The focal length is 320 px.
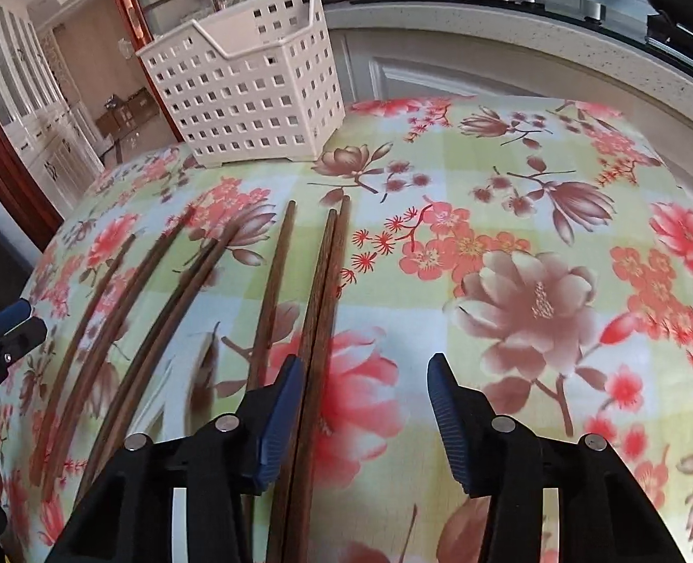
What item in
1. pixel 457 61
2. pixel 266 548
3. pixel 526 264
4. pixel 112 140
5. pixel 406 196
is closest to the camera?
pixel 266 548

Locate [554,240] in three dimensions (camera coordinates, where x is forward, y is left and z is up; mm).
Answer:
(157, -121, 25)

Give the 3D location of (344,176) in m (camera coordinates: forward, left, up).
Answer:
(0.227, 0.002, 0.078)

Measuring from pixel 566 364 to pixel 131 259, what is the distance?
318 mm

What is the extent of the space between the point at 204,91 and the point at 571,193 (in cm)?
29.0

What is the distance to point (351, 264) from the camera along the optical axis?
0.177m

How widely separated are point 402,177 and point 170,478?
0.699ft

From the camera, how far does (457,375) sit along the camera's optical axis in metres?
0.128

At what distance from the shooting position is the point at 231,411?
0.457 feet

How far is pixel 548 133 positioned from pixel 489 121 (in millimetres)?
57

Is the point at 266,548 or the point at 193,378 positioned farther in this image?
the point at 193,378

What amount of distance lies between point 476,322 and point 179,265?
20.0 cm

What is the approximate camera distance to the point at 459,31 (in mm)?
294

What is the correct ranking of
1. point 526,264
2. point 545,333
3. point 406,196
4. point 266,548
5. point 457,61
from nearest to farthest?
point 266,548 → point 545,333 → point 526,264 → point 406,196 → point 457,61

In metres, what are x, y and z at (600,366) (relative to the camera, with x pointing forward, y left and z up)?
(0.110, -0.118, -0.040)

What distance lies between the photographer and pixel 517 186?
18.7 cm

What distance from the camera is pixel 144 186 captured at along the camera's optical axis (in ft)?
1.043

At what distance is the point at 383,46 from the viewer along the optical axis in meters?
0.431

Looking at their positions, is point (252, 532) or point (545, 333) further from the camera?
point (545, 333)

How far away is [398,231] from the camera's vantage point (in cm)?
18.3

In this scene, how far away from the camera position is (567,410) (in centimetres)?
10.5

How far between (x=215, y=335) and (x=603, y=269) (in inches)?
8.84

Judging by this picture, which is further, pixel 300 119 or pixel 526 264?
pixel 300 119
